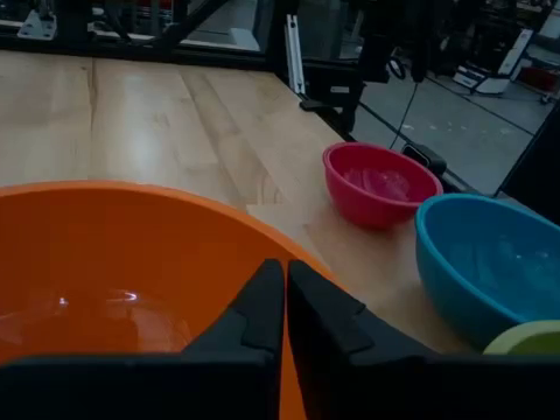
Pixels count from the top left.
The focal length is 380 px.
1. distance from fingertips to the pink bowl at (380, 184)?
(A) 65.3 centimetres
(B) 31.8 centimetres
B
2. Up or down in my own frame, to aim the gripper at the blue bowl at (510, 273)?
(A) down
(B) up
A
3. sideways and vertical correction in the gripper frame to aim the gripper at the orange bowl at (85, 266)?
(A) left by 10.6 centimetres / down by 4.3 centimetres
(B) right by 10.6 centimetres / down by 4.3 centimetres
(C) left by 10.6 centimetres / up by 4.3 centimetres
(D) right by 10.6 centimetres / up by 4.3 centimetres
A
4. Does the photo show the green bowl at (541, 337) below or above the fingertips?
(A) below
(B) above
A
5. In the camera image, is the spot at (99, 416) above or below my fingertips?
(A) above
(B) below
B
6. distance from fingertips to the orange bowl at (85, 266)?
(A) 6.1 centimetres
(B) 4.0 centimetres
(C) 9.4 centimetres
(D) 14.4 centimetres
D
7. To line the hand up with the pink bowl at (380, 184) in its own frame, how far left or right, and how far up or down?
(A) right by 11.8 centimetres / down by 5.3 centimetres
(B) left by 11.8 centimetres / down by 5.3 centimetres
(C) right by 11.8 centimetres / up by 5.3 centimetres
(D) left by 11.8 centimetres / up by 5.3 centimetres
A
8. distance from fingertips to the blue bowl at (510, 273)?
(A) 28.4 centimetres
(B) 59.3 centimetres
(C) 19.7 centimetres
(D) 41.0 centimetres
A
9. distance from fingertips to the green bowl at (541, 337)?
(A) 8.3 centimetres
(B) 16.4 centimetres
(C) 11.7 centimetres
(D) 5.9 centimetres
B
